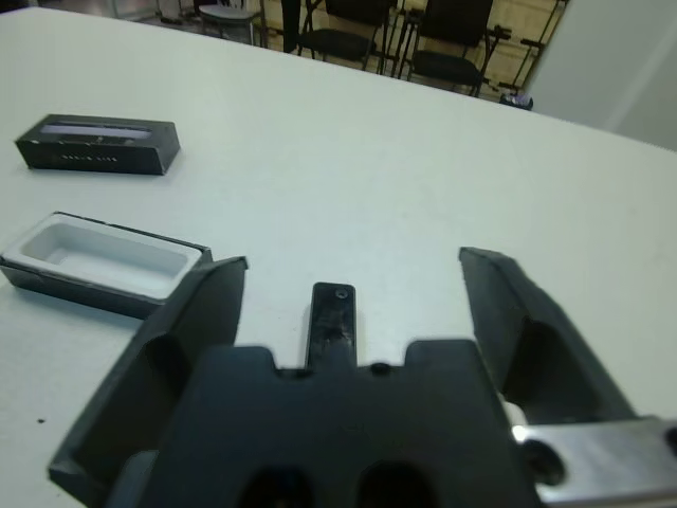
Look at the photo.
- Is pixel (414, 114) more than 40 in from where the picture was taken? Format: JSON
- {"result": false}
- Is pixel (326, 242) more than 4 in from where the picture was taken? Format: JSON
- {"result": true}
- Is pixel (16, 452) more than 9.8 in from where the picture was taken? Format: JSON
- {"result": false}
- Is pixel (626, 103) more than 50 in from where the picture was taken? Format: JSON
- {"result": true}
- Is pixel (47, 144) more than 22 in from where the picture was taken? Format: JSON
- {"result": false}
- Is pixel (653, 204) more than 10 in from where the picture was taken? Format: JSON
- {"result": true}
